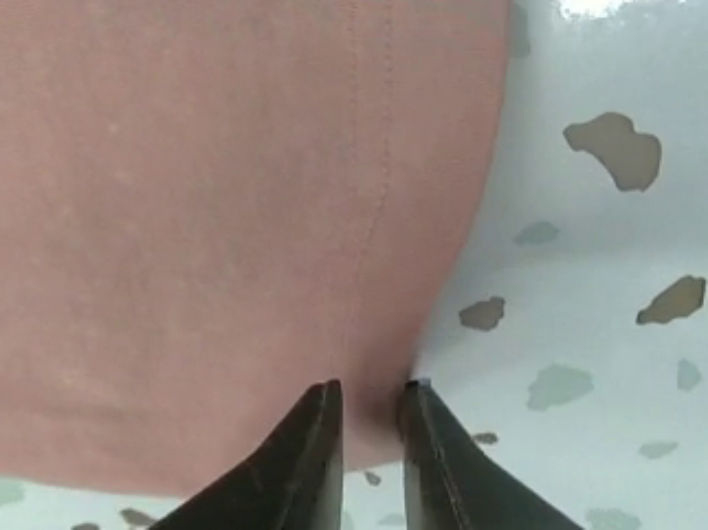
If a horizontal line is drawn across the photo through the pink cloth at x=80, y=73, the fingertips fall below it.
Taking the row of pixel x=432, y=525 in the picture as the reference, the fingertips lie above it.
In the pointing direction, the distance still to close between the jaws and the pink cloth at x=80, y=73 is 5 centimetres.
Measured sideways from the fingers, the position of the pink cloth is 5 centimetres left.
